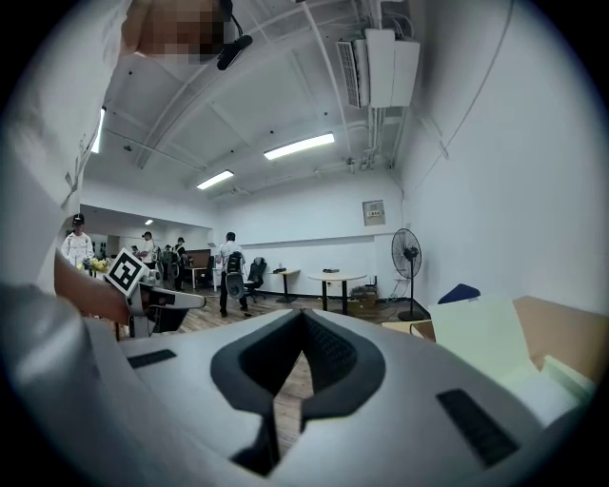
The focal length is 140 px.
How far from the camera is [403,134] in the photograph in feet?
6.00

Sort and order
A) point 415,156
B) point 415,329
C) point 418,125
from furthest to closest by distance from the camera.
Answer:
point 415,156 > point 418,125 > point 415,329

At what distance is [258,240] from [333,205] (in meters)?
2.25

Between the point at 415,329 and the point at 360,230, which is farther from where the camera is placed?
the point at 360,230

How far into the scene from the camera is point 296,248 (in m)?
3.55

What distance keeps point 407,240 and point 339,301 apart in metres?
1.92

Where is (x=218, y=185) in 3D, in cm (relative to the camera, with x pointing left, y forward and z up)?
(262.3, 384.0, 163.5)

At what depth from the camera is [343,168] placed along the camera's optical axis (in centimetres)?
319.8

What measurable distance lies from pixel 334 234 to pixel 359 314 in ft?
5.68

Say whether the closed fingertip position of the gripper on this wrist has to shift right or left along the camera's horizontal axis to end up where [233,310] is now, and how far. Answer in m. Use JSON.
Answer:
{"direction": "left", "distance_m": 1.420}

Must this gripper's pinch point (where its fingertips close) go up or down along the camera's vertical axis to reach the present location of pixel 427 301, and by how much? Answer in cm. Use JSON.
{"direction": "down", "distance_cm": 94.3}

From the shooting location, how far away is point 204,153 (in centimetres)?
261.6

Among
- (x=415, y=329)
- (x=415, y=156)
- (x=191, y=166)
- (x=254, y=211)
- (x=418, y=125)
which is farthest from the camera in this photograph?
(x=254, y=211)

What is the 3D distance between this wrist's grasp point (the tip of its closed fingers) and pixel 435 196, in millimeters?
2256

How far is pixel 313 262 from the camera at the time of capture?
132.18 inches

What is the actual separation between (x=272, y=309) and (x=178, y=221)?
3.73 metres

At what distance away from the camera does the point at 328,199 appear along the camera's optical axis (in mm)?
3318

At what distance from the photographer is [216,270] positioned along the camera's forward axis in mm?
4056

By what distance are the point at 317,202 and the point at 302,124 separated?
1.74m

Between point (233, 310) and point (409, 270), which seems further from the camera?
point (233, 310)

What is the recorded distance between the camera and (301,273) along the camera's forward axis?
11.316ft

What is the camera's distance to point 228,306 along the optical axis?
2714mm

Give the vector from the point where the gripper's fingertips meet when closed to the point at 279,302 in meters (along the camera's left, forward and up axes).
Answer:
(0.575, 2.985, -1.413)

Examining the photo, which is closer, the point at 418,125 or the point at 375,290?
the point at 418,125

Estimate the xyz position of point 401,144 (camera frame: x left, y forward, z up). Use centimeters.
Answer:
(-177.5, 207.3, 174.8)

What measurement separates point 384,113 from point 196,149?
3714 mm

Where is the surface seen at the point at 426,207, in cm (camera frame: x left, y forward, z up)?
(-180.9, 173.4, 45.9)
